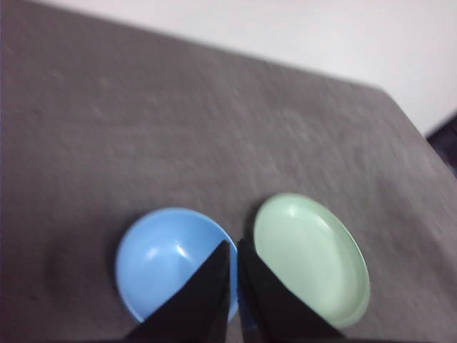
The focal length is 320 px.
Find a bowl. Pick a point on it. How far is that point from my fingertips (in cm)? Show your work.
Where the fingertips would meet: at (236, 249), depth ≈ 12.3 cm
Bowl: at (303, 243), depth ≈ 50.3 cm
Forward = object depth - fingertip depth = 50.3 - 12.3 = 38.0 cm
Right of the fingertips ≈ 10.7 cm
Down from the fingertips ≈ 8.1 cm
Distance = √(forward² + right² + down²) = √(38.0² + 10.7² + 8.1²) = 40.3 cm
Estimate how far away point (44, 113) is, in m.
0.433
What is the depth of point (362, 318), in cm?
47.5
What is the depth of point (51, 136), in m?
0.417
